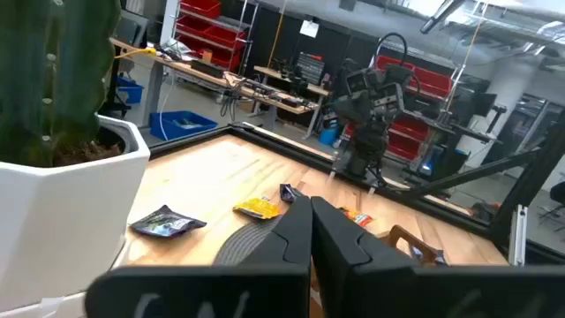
**What's nearer the camera in this picture, the spot at pixel x=372, y=163 or the spot at pixel x=328, y=215? Format: JSON**
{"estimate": "spot at pixel x=328, y=215"}

**What's nearer the camera in this picture, the spot at pixel x=535, y=41 or the spot at pixel x=286, y=100? Format: JSON**
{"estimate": "spot at pixel x=286, y=100"}

**What's nearer the camera in this picture, the spot at pixel x=64, y=92 or the spot at pixel x=455, y=37? Format: JSON**
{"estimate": "spot at pixel x=64, y=92"}

**So how far away from us is the spot at pixel x=362, y=223 in this picture, in millimeters? Format: JSON**
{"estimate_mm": 529}

**What distance separates the spot at pixel x=372, y=163 from the spot at pixel x=455, y=37, in millimeters? Format: JSON**
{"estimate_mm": 4914}

